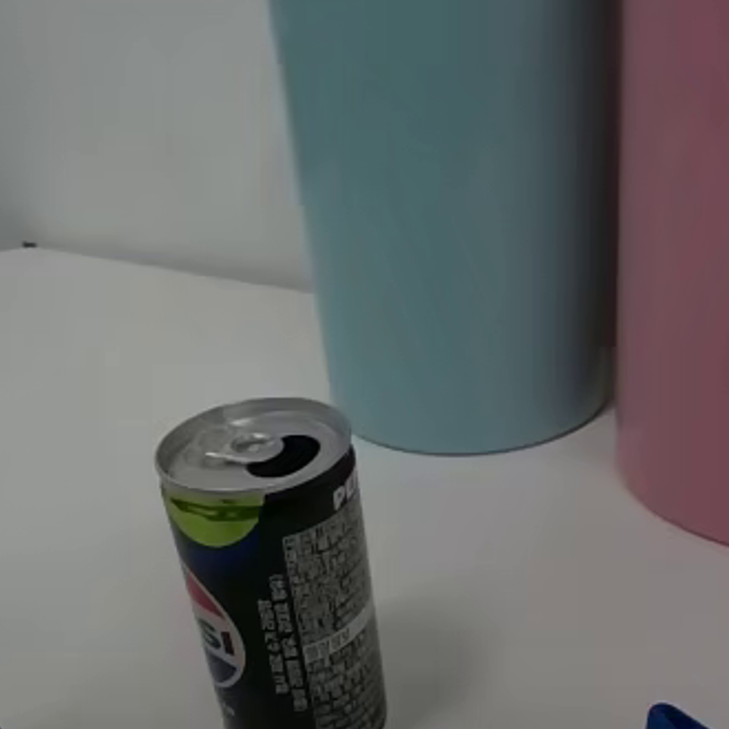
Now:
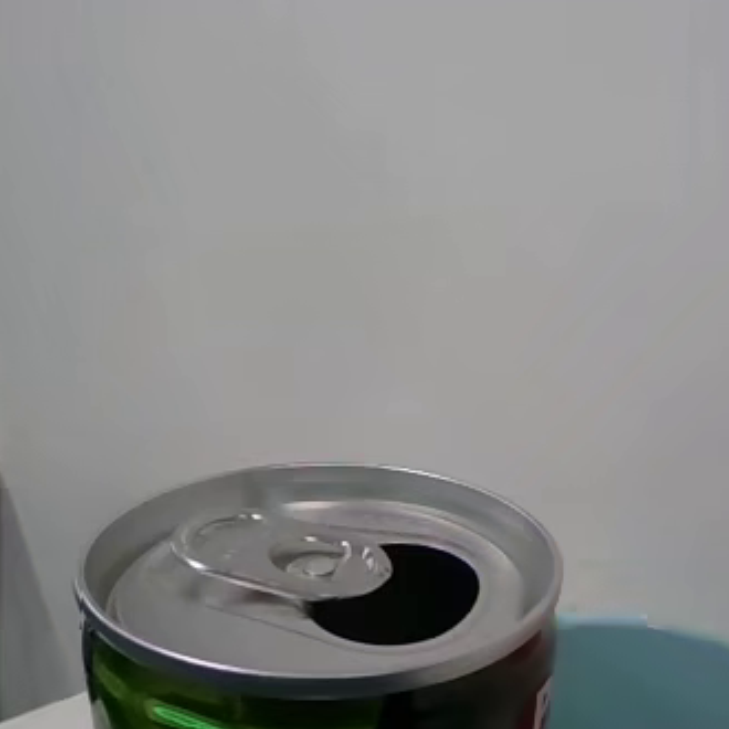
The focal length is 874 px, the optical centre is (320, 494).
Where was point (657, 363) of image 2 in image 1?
out of view
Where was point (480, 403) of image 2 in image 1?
out of view
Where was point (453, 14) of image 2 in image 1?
out of view
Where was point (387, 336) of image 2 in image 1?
out of view
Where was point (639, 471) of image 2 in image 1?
out of view
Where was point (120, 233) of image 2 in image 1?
out of view
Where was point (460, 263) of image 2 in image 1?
out of view
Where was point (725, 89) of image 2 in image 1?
out of view
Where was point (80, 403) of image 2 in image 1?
out of view
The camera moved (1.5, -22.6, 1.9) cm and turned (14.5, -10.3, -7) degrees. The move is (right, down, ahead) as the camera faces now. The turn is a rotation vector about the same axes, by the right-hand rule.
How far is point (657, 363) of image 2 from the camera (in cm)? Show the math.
Same point in image 1: out of view, so can't triangulate
Estimated depth ≈ 43.1 cm
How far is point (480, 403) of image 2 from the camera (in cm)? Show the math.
Same point in image 1: out of view, so can't triangulate
Estimated depth ≈ 53.6 cm
